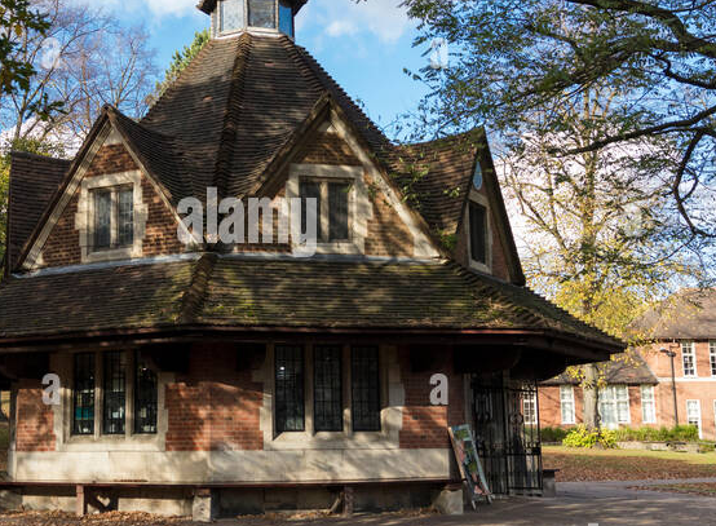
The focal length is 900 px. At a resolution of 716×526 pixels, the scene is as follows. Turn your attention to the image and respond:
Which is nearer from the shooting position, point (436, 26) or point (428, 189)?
point (436, 26)

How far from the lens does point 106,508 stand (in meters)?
15.8

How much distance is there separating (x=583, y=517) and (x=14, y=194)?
44.3 feet

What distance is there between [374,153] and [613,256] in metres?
6.63

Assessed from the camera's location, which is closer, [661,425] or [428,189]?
[428,189]

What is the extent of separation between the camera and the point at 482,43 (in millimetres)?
12256

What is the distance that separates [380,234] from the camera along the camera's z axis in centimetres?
1777

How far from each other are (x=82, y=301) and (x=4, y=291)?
8.95ft

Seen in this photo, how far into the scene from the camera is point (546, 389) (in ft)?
201

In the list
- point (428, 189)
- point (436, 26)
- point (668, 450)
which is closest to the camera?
point (436, 26)

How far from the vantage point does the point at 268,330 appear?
1461 cm

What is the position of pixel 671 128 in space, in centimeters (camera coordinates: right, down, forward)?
(410, -177, 1263)

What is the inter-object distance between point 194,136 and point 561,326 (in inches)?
339

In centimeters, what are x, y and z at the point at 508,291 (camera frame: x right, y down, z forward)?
(310, 62, 1950)

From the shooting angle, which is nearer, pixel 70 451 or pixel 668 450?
pixel 70 451

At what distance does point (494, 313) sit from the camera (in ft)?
52.6

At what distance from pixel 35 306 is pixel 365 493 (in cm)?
704

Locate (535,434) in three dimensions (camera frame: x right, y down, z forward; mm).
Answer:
(4705, 4668, 25016)

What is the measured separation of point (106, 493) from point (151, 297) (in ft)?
12.0

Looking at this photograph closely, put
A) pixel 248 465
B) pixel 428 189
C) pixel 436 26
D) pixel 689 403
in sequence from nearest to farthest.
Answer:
pixel 436 26
pixel 248 465
pixel 428 189
pixel 689 403

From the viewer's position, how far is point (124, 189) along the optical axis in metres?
17.7

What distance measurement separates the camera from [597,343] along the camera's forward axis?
59.7 ft

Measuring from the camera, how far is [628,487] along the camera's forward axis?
25.5 metres
